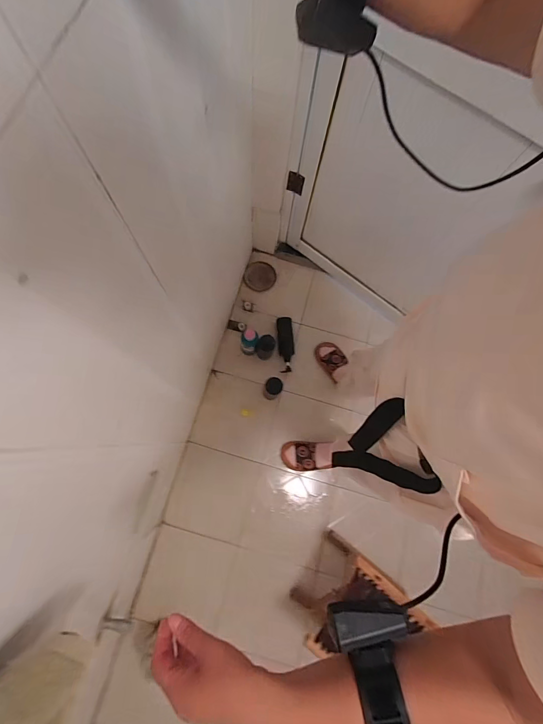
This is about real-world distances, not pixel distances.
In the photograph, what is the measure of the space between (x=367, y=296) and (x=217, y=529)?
1.069 meters

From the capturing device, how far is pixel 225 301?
56.19 inches

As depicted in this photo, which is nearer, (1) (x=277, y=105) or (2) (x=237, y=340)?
(1) (x=277, y=105)

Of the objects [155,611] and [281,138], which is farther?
[155,611]

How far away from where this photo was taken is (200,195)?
1.130 m

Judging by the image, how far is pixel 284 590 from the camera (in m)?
1.174

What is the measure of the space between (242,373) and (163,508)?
559 millimetres

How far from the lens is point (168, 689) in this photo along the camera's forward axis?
0.322 meters

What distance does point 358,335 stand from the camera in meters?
1.398

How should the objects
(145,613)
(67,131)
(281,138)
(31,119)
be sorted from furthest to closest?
(145,613)
(281,138)
(67,131)
(31,119)

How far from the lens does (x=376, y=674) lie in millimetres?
308

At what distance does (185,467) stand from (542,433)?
47.90 inches

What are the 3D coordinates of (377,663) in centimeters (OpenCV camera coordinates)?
(9.2, 26.3, 31.5)

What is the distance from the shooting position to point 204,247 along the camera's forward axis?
1.295 meters

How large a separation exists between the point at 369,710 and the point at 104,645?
120.7 cm

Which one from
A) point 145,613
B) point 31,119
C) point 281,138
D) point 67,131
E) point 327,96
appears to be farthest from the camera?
point 145,613

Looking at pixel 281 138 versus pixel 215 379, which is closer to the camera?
pixel 281 138

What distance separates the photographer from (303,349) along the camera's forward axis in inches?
55.13

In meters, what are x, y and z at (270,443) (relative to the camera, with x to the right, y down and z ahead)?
(-0.007, 0.305, 1.317)

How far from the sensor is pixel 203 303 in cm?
137.0

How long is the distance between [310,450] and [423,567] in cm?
49.4

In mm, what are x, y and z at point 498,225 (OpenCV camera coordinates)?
(687, -419, 1024)

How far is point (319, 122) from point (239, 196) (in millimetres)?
360
